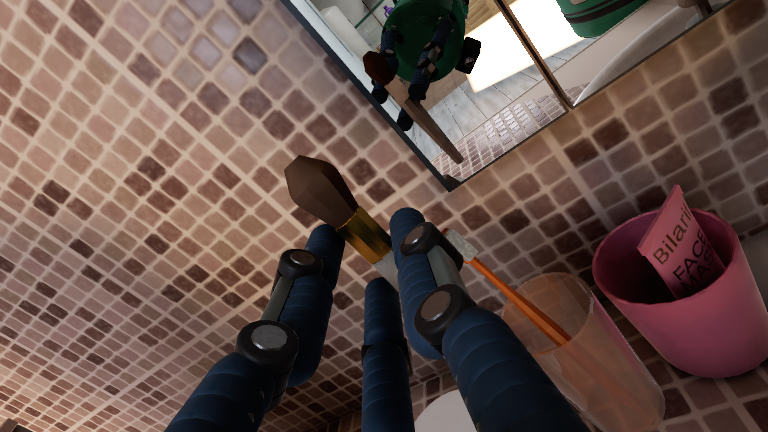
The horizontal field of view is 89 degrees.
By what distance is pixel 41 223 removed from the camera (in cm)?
36.2

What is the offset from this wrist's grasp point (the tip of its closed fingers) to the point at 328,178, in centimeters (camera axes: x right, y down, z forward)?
(-1.6, -3.5, -1.6)

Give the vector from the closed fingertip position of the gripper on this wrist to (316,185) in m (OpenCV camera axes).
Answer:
(-0.020, -0.032, -0.018)

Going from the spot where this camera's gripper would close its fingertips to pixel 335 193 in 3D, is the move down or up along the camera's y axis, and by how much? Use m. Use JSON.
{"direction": "up", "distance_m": 0.029}

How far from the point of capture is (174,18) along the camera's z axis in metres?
0.256

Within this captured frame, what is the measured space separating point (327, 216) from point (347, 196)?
0.011 meters

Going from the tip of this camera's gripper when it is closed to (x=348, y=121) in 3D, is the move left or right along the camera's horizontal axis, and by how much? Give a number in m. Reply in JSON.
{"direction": "left", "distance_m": 0.021}

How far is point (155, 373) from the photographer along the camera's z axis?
1.559ft

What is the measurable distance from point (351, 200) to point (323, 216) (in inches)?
0.51

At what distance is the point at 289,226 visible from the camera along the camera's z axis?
339 mm

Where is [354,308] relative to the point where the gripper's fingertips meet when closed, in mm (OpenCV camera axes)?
(-24, 70, 220)

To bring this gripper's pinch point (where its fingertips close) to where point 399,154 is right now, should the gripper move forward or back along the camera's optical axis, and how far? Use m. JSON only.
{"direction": "forward", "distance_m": 0.128}

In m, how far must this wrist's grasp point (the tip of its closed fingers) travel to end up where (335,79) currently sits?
0.156

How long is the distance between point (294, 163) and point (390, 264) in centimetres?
5.7

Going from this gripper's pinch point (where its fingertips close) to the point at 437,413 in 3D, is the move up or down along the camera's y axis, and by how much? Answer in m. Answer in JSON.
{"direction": "down", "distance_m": 0.101}

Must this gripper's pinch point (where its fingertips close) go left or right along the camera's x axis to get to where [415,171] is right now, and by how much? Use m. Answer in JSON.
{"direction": "right", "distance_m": 0.029}

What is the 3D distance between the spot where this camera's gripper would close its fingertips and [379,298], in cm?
1.5

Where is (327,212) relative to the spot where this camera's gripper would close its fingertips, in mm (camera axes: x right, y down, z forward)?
(-17, -22, -13)

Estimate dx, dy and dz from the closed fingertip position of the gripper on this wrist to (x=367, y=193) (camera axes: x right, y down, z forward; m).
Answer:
(-0.008, -0.039, 0.149)

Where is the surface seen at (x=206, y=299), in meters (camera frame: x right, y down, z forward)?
(-0.180, 0.085, 0.397)
